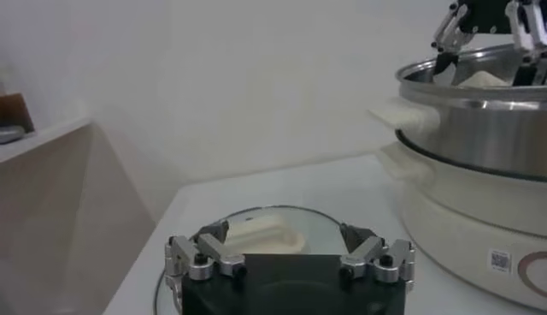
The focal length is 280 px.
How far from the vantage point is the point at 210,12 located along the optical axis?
0.547 meters

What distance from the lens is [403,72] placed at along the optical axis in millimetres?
358

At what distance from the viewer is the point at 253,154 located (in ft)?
2.163

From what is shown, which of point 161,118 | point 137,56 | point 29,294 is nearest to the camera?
point 137,56

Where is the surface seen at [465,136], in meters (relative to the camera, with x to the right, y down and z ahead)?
(0.165, -0.019, 0.242)

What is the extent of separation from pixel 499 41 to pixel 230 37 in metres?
0.542

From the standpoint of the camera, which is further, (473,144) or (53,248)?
(53,248)

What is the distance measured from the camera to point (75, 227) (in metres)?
0.749

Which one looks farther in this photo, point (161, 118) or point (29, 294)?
point (29, 294)

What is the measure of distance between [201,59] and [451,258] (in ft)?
1.783

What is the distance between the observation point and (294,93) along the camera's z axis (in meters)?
0.605

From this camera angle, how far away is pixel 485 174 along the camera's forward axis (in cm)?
23.6

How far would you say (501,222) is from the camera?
250mm

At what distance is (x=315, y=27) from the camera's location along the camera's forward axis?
555mm

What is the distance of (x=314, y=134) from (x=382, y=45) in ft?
0.745

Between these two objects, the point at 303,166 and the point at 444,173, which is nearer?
the point at 444,173

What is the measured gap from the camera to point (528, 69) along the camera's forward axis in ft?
0.757

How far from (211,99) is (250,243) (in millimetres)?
365

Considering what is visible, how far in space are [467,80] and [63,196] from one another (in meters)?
0.890

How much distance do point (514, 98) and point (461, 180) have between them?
0.279 feet

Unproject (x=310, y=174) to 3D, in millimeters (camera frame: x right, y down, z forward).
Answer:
(77, 33, 612)

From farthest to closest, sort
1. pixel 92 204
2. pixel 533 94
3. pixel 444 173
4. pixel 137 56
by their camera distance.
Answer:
pixel 92 204, pixel 137 56, pixel 444 173, pixel 533 94

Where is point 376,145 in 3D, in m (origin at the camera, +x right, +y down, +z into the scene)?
(0.234, -0.030, 0.648)
